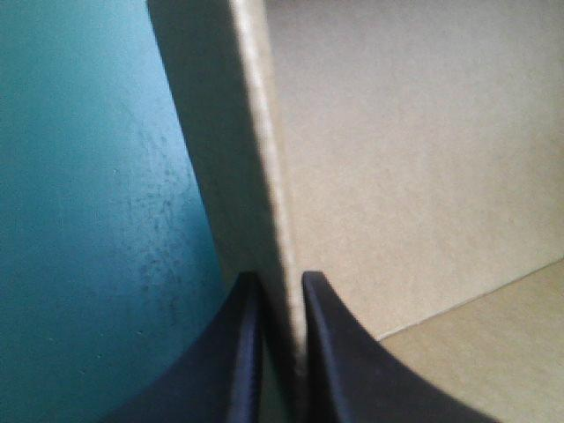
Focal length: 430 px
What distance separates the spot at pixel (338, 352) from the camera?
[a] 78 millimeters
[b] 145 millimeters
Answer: a
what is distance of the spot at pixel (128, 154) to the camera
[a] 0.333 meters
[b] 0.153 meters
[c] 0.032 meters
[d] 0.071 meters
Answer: a
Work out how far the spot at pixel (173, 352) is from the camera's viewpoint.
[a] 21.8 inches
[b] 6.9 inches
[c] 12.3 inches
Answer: c
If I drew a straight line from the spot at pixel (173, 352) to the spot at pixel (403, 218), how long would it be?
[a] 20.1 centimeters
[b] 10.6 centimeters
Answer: a
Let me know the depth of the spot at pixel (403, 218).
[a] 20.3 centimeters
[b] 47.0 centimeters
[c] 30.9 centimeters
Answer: a
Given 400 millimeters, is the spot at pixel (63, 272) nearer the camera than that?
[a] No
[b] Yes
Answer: b
